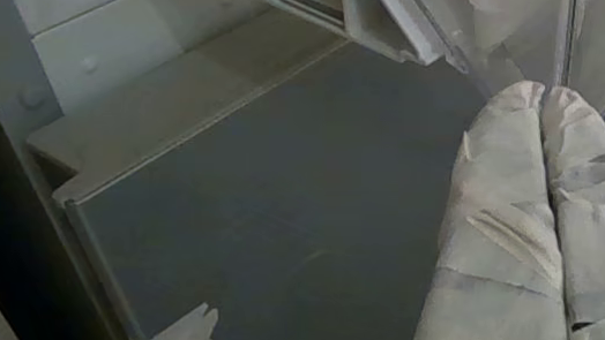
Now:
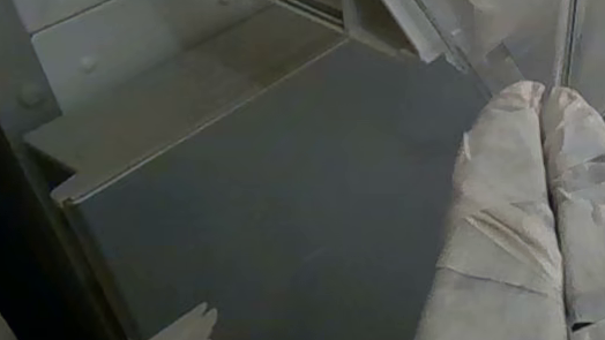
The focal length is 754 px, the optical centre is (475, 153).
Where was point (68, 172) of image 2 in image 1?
[70, 172]
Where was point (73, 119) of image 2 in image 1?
[75, 120]
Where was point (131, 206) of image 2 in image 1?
[132, 207]
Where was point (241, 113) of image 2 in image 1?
[242, 114]
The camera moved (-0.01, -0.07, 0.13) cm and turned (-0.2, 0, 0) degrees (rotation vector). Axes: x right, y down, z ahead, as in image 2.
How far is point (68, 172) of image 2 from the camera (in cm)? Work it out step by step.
In image 1: (70, 172)
Lens distortion: small
Without the rotation = (70, 172) rotated by (0.2, 0, 0) degrees = (70, 169)
Parallax in y = 169 - 172 = -3 px, too small to triangulate
Estimated depth ~ 33.4 cm
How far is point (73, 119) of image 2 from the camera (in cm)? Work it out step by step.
In image 1: (75, 120)
Lens distortion: small
Without the rotation = (75, 120) rotated by (0.2, 0, 0) degrees = (75, 117)
Parallax in x = 75 - 73 = 2 px, too small to triangulate
Estimated depth ~ 35.7 cm
